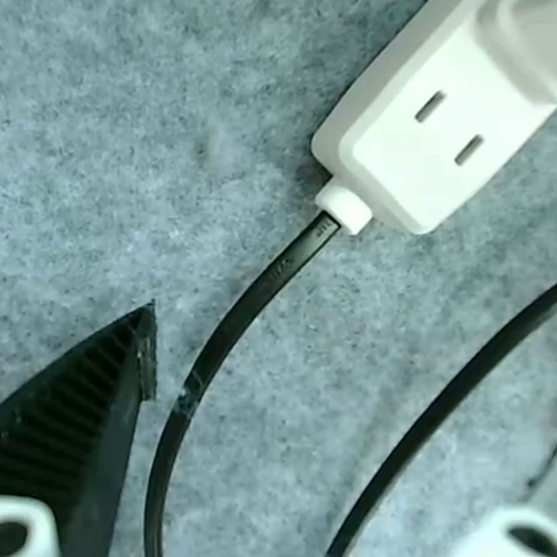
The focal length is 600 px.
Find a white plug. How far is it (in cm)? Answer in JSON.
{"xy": [513, 36], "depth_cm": 10.3}
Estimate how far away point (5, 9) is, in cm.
11.6
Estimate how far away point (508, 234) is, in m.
0.14
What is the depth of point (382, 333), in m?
0.14
